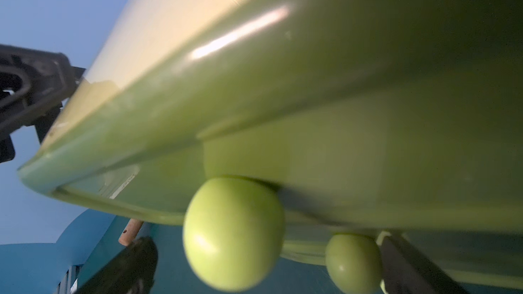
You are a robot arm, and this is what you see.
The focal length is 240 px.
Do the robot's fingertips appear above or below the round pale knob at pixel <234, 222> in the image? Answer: Below
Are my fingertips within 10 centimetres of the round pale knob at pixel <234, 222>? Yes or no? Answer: Yes
